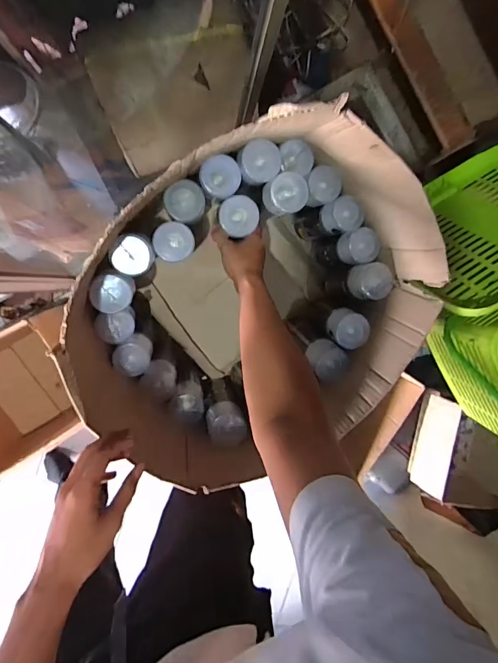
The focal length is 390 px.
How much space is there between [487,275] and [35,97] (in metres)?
1.167

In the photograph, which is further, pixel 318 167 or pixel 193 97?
pixel 193 97

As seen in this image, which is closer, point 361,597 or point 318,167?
point 361,597

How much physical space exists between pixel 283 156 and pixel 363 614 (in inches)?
24.14

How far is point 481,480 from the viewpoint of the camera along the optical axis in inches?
48.93

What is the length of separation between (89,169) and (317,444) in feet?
3.735

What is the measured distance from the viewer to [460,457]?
4.264 feet

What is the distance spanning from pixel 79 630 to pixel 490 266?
1.019m

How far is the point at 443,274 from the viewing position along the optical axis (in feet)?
1.859

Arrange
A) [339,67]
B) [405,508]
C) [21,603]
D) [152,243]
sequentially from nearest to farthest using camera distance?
1. [21,603]
2. [152,243]
3. [339,67]
4. [405,508]

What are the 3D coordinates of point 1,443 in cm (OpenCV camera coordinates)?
(-73.3, 32.5, 121.2)

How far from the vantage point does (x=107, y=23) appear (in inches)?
35.05

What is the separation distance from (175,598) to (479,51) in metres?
1.253

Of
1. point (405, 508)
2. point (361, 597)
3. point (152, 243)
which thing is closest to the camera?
point (361, 597)

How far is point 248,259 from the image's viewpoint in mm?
589

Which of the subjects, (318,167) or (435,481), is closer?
(318,167)

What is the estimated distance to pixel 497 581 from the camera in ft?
3.285

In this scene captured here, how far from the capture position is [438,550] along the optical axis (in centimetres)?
115.0

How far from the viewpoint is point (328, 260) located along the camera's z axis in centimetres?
76.5

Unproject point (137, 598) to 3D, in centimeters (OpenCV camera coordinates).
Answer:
(-16.9, 40.3, 63.4)

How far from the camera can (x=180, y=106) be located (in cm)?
81.8

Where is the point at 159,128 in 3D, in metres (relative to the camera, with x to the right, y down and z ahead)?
(-0.197, -0.452, 0.844)

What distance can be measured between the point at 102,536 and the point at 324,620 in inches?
10.25
